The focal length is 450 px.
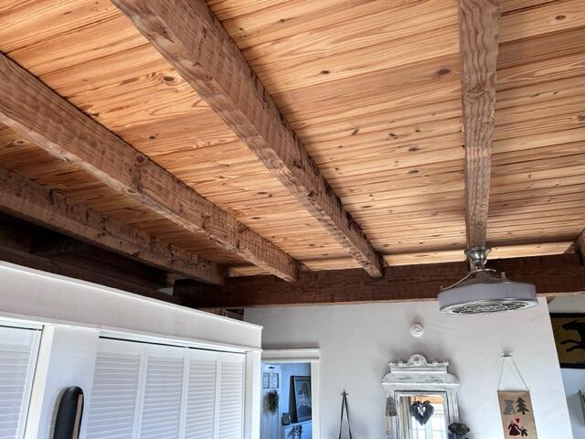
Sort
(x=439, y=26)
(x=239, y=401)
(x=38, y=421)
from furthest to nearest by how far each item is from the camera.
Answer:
(x=239, y=401) → (x=38, y=421) → (x=439, y=26)

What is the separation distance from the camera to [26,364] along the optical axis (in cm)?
207

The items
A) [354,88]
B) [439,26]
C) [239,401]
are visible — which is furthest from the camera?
[239,401]

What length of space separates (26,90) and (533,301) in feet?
7.33

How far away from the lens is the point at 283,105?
153 centimetres

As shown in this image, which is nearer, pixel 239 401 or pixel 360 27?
pixel 360 27

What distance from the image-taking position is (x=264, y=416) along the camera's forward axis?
6.75 meters

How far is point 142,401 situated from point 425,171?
7.11ft

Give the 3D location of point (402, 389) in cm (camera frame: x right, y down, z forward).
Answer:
(114, 176, 461)

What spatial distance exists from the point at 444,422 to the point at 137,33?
4.52m

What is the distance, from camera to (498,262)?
3309mm

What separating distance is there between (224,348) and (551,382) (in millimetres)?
3146

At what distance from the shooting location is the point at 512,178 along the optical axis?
6.99ft

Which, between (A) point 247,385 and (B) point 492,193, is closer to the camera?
(B) point 492,193

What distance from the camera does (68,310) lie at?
2.25 m

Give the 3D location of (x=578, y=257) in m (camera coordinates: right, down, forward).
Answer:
(2.02, 0.27, 3.15)

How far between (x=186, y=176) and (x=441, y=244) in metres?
1.97

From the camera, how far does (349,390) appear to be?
4832mm

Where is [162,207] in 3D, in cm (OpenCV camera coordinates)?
(-59, -6, 201)

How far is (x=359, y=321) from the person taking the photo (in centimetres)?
500

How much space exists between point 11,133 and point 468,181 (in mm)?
1809

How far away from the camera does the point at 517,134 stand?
1.74 m

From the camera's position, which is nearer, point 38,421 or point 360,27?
point 360,27
